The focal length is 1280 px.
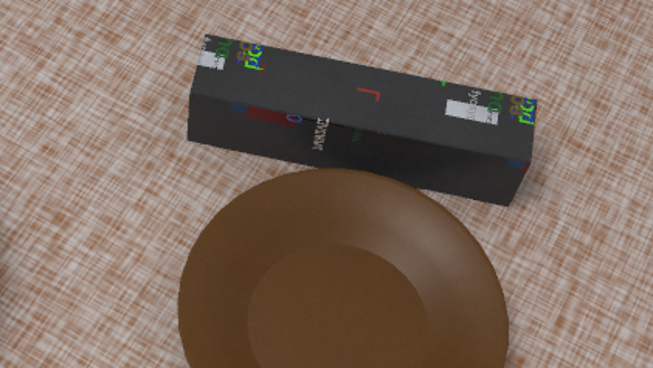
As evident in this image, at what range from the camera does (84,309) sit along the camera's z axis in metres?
0.644

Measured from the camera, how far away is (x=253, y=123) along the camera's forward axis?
676 mm

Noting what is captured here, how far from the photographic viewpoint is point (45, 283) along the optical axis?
0.649 metres

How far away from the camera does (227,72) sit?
2.200 ft

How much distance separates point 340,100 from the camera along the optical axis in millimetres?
671

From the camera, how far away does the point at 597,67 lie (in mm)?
762

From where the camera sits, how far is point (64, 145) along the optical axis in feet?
2.267
